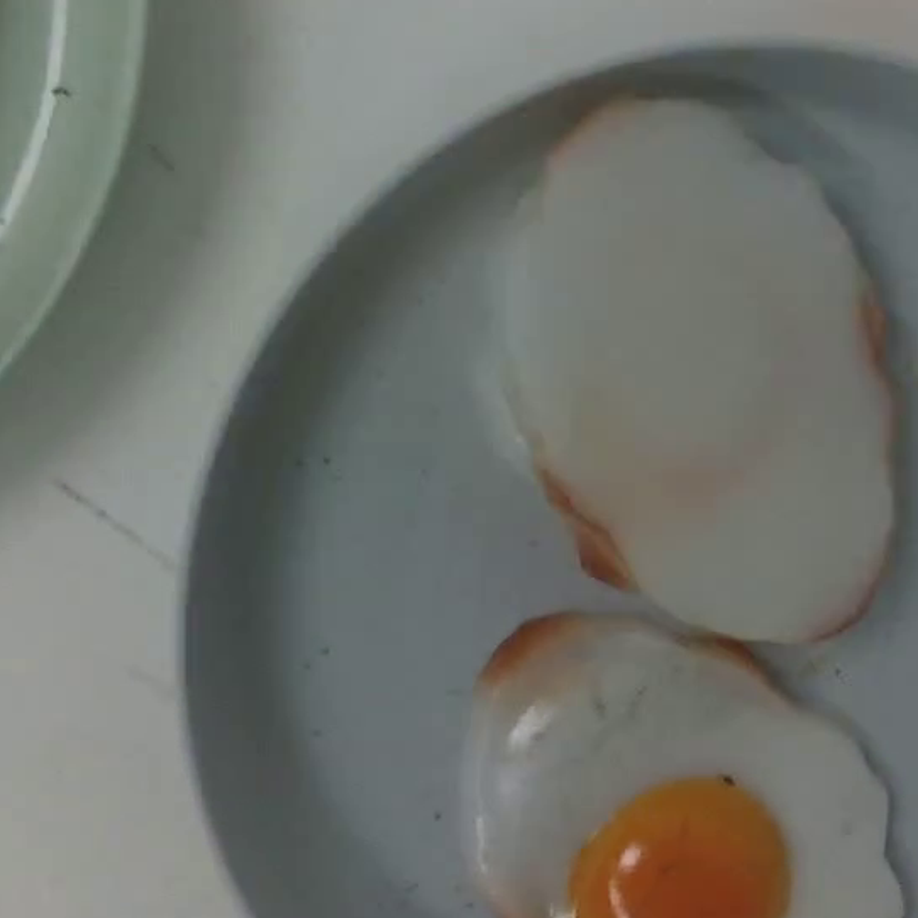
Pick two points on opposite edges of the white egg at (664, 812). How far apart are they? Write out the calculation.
Real span ≈ 7.7 cm
Edge pixels: (461, 812), (886, 812)
Span in pixels = 886 - 461 = 425 px
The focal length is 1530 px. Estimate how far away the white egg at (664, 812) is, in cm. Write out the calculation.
Depth = focal length × real span / span in pixels = 1530 × 7.7 / 425 = 27.7 cm
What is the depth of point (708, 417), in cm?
25.8
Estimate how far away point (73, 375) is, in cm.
24.4
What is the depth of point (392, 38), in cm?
25.2
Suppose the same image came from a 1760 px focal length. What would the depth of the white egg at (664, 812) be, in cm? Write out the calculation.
Depth = focal length × real span / span in pixels = 1760 × 7.7 / 425 = 31.9 cm
